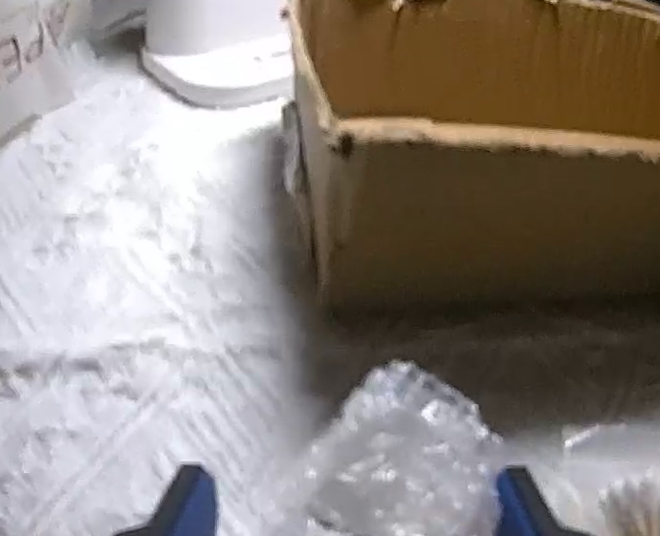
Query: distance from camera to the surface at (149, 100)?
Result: About 27.6 cm
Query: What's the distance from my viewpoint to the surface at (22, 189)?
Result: About 22.1 cm
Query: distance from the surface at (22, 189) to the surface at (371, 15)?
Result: About 16.0 cm
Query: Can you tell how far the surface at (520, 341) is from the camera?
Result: About 17.3 cm
